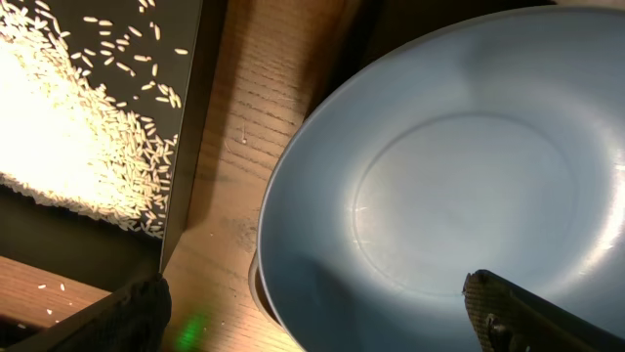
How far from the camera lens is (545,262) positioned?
18.0cm

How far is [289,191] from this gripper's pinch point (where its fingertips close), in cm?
5.3

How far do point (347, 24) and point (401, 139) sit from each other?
0.197 feet

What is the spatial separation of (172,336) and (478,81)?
0.905 ft

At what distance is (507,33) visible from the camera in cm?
11.2

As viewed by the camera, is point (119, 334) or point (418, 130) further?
point (418, 130)

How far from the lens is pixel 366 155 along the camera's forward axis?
0.535ft

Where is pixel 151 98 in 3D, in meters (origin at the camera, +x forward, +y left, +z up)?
(0.167, 0.086, 0.041)

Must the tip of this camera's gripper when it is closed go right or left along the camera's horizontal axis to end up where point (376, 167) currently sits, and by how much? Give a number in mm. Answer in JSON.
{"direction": "right", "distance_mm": 34}

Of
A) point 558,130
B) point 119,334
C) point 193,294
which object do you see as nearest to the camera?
point 119,334

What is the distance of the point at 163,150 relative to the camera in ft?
0.59

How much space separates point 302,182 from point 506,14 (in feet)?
0.32

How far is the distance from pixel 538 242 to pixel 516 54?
0.11 meters

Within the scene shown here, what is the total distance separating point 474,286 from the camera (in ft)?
0.29

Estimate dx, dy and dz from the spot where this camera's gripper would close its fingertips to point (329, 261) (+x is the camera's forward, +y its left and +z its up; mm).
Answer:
(91, -10, -16)

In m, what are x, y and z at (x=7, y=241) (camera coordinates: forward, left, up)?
(0.180, 0.176, -0.037)

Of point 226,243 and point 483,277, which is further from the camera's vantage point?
point 226,243

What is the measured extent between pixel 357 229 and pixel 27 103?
0.20 metres

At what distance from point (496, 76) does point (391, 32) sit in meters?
0.05

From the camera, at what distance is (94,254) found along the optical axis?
0.19 metres

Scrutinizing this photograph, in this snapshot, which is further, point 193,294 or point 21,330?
point 21,330

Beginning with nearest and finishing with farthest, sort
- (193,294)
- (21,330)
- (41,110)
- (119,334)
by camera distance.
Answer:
(119,334), (41,110), (193,294), (21,330)

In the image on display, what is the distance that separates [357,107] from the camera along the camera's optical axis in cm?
12.6

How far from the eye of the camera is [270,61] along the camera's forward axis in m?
0.15

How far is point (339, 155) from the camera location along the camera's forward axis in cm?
15.3

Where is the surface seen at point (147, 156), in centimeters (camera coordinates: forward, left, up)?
(18.2, 9.6, 1.1)

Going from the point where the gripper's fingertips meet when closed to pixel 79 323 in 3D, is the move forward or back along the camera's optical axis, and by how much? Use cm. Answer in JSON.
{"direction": "back", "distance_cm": 2.8}
